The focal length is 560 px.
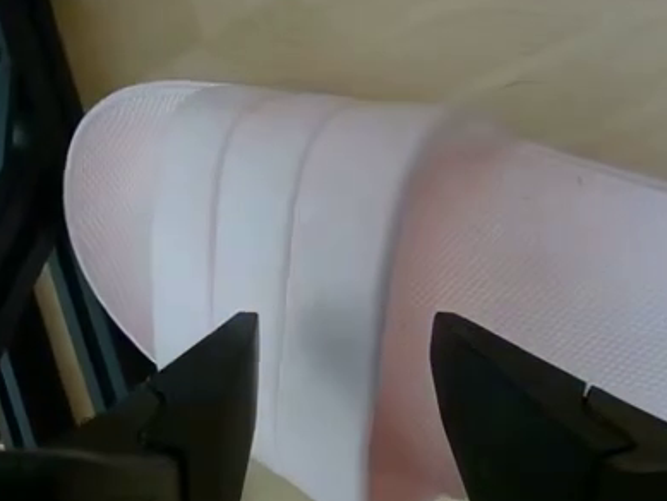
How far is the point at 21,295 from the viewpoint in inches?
6.36

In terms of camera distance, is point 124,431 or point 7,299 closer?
point 124,431

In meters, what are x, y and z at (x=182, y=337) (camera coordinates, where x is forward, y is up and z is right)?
(0.147, -0.023, -0.041)

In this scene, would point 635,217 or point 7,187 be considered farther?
point 7,187

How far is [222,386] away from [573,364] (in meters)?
0.090

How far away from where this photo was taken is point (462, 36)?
161mm

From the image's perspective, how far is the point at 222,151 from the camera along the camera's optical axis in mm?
132

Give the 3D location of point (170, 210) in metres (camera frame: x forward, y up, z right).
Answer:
(0.141, 0.011, -0.043)

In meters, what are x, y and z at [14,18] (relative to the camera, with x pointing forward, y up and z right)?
(0.185, 0.083, -0.114)

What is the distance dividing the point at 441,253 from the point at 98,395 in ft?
0.448

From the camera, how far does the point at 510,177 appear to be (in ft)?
0.427

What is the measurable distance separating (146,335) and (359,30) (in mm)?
117

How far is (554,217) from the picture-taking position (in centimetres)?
13.0

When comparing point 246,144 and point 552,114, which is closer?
point 246,144

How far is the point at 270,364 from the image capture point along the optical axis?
0.423 ft

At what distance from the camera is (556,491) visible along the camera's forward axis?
0.070m

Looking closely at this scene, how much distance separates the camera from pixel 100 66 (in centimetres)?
19.8

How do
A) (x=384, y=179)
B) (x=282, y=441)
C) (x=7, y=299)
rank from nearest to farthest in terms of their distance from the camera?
(x=384, y=179) < (x=282, y=441) < (x=7, y=299)

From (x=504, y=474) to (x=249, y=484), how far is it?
146mm

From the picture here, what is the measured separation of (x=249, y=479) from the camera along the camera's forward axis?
0.204 meters

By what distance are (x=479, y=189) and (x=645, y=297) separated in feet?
0.139

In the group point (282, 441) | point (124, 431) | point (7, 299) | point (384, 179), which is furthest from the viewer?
point (7, 299)

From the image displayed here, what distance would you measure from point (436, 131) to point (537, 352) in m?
0.058
